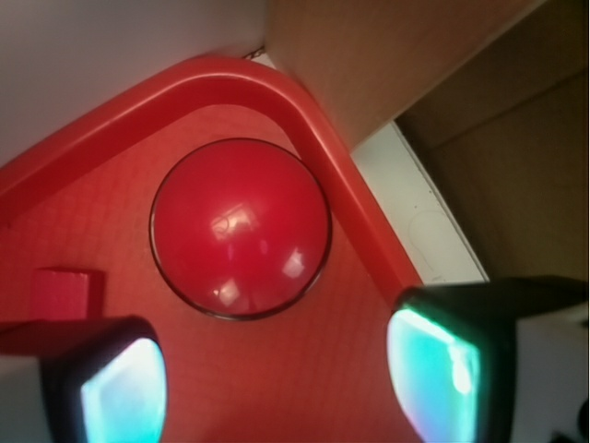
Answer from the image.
[request] What distance is there between point (354,303) and point (568,64)?
[A] 2 in
[B] 1 in
[C] 3 in
[D] 5 in
[reply] D
[request] For this image, is the camera closer to point (354,303) or not, when compared with the red button at (241,228)?
[A] No
[B] Yes
[reply] A
[request] Tell me whether point (136,217) is closer to the camera than point (438,61).
[A] Yes
[B] No
[reply] B
[request] What's the range from the camera to point (149,152)?
[A] 6 in
[B] 9 in
[reply] A
